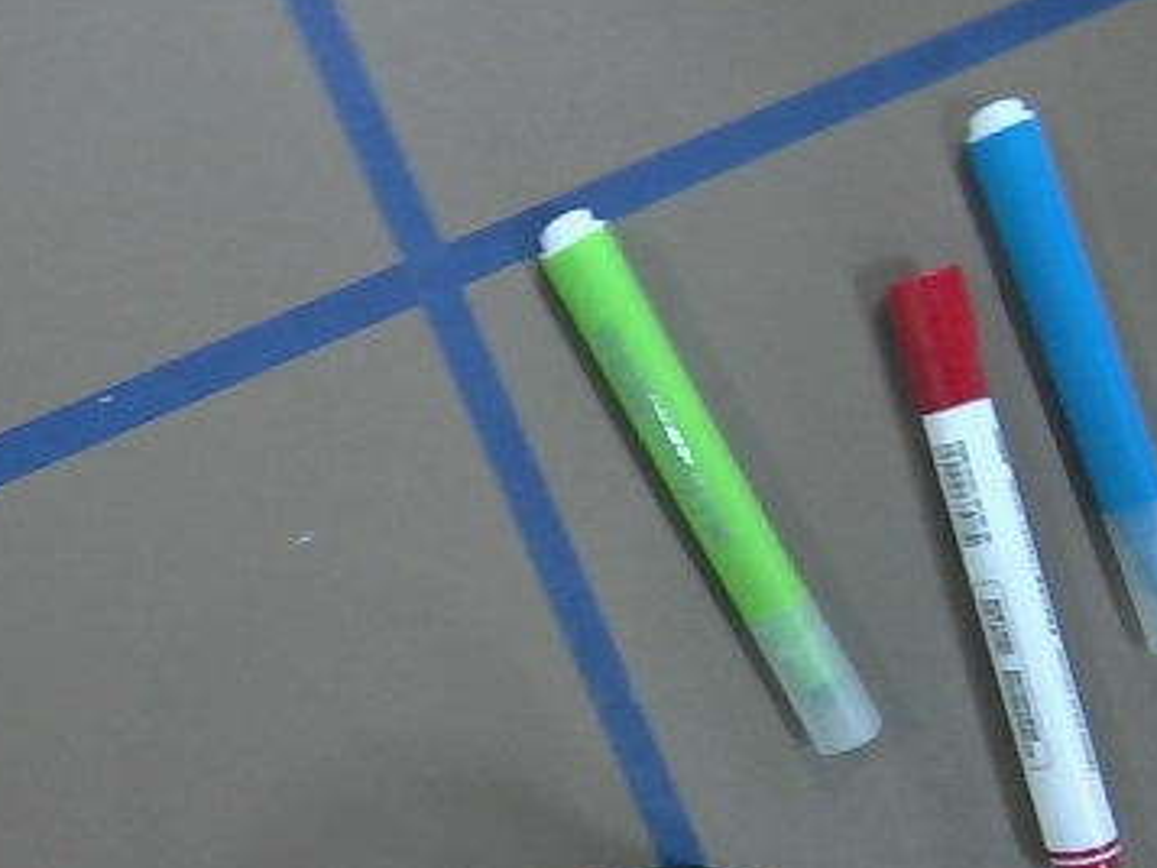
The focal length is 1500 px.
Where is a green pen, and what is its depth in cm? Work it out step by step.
Pixel: (594, 280)
Edges: (560, 219), (852, 746)
Apparent size = √((852 − 560)² + (746 − 219)²) = 602 px
Real size ≈ 13.3 cm
Depth = focal length × real size / apparent size = 1500 × 13.3 / 602 = 33.1 cm
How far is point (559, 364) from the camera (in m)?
0.334
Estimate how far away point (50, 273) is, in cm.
31.7
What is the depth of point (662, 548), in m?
0.338
